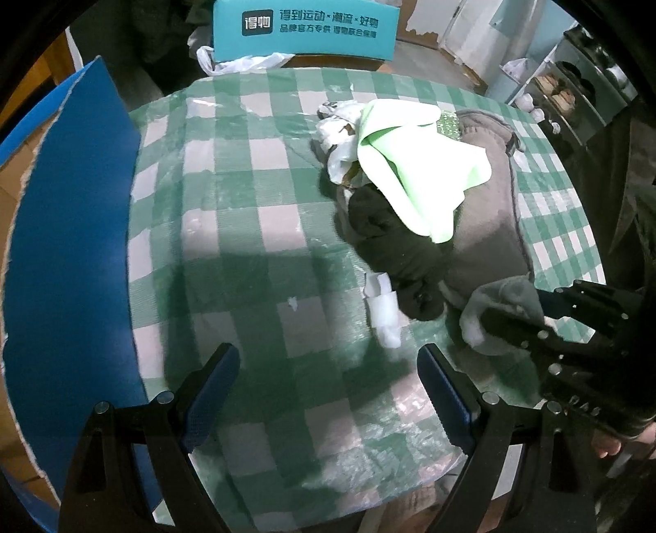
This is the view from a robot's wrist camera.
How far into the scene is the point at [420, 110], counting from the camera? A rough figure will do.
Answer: About 15 centimeters.
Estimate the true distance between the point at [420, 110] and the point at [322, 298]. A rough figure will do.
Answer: About 16 centimeters.
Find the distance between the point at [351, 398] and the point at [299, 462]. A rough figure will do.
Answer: About 5 centimeters.
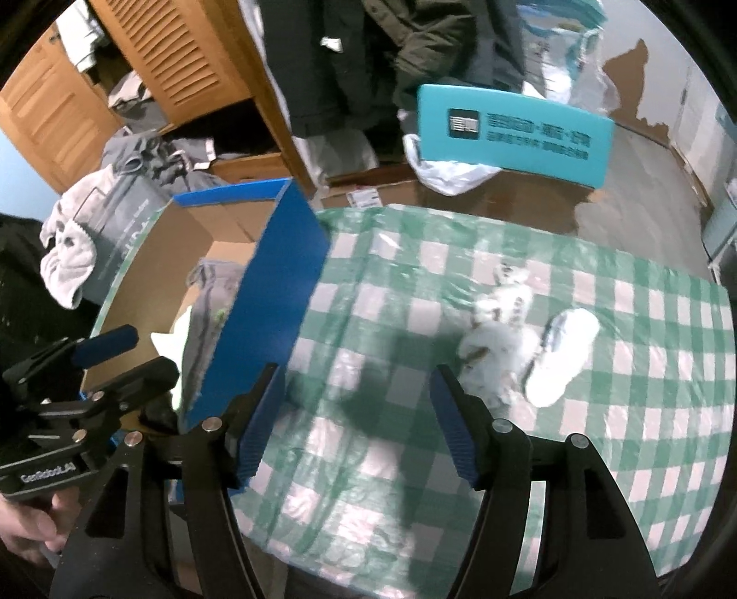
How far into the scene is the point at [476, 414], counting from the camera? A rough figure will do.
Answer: About 8 centimeters.
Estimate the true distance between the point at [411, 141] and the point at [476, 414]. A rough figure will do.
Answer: About 48 centimeters.
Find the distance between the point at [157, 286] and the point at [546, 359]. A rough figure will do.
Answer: About 47 centimeters.
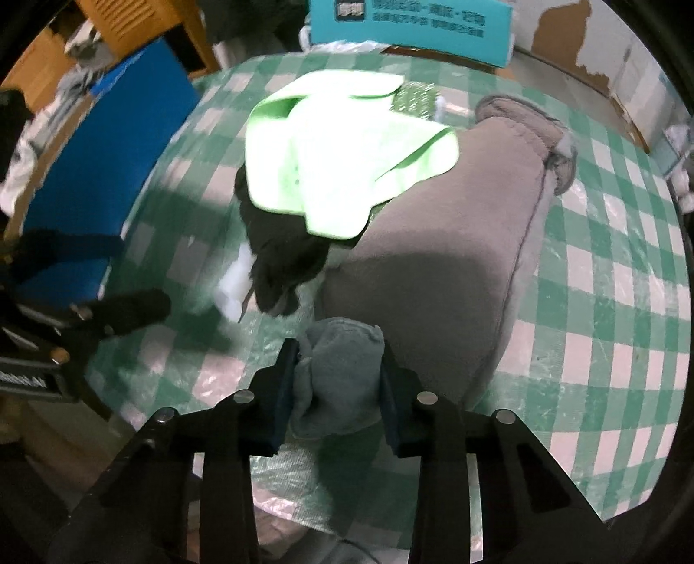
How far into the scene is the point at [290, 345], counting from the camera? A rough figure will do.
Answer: About 11 centimeters.
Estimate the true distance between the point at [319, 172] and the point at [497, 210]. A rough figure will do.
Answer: About 10 centimeters.
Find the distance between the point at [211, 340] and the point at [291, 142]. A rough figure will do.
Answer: About 14 centimeters.
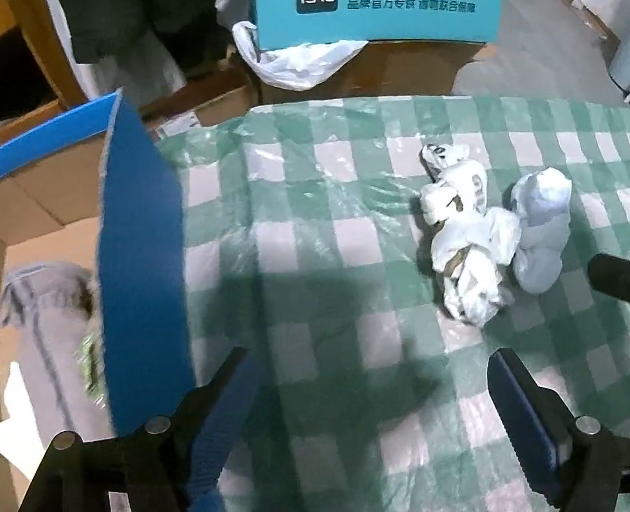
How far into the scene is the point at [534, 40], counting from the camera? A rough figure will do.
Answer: About 92 centimeters.
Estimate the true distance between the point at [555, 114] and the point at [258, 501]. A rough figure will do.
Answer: About 42 centimeters.
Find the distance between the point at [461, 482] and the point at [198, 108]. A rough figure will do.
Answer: About 65 centimeters.
